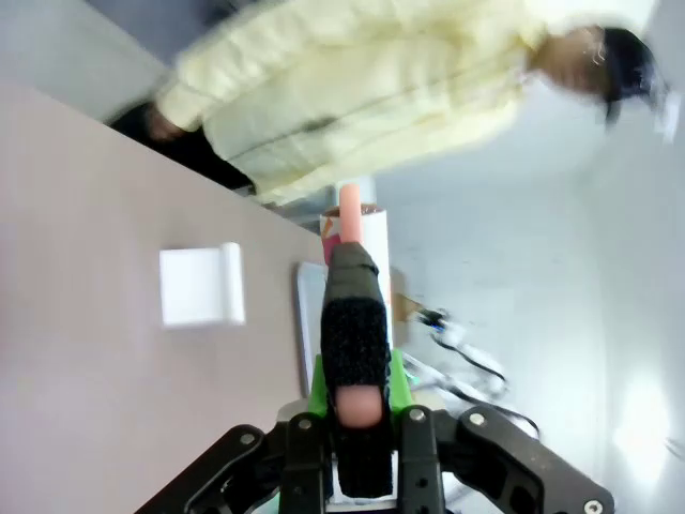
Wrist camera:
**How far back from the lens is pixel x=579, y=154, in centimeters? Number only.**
311.2

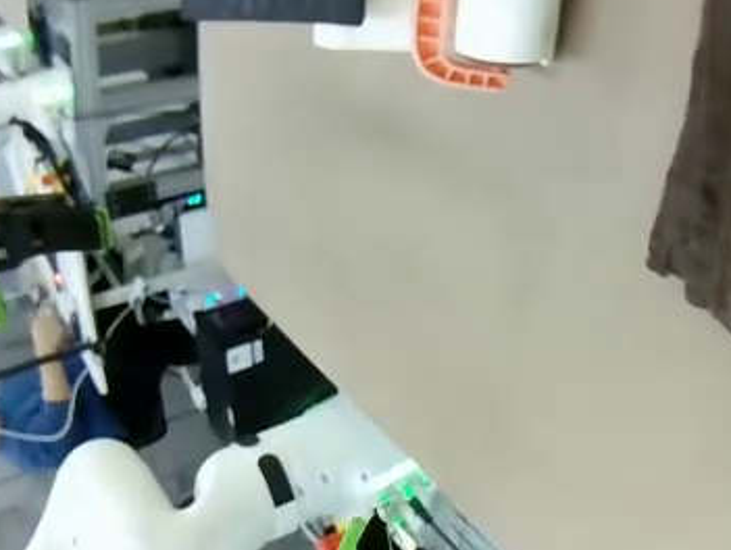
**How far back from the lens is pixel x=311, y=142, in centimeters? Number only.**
58.5

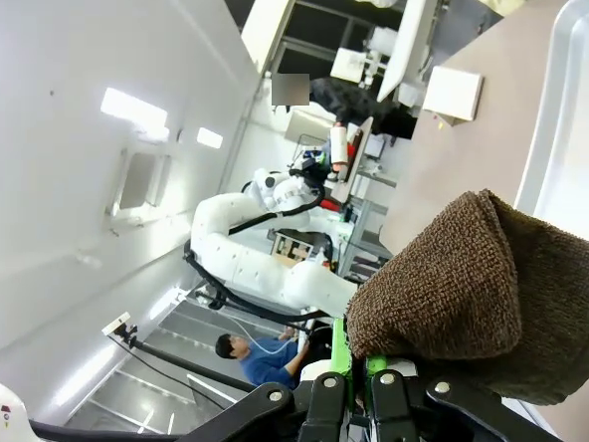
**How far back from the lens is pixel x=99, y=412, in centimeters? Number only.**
256.3

